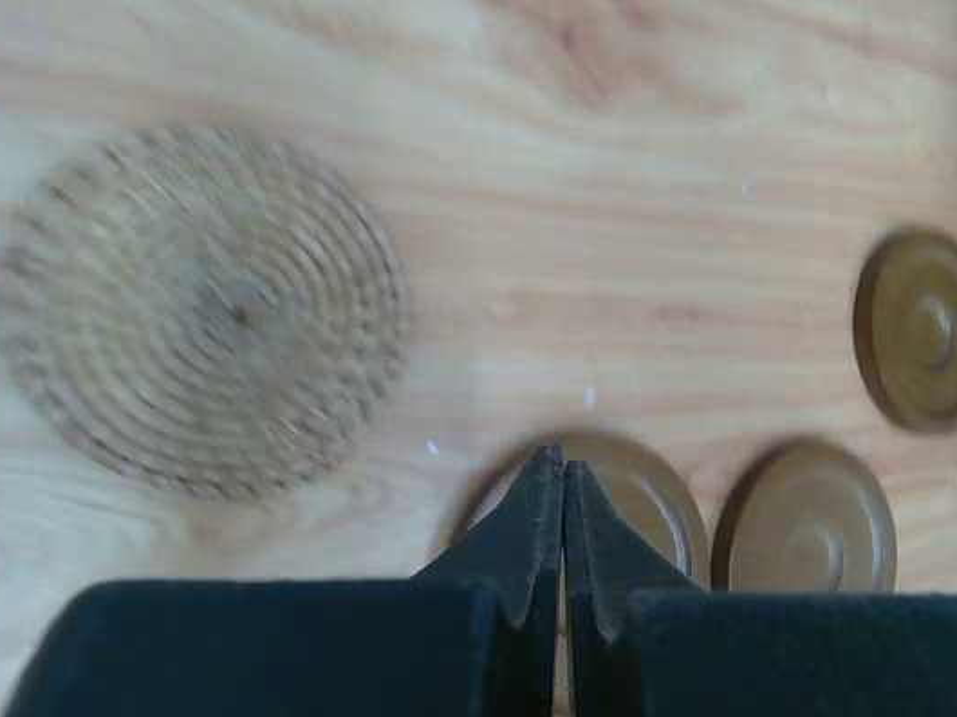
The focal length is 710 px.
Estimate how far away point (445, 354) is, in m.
0.241
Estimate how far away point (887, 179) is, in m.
0.369
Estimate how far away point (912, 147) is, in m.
0.381
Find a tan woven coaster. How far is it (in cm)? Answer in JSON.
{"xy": [199, 293], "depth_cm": 20.0}
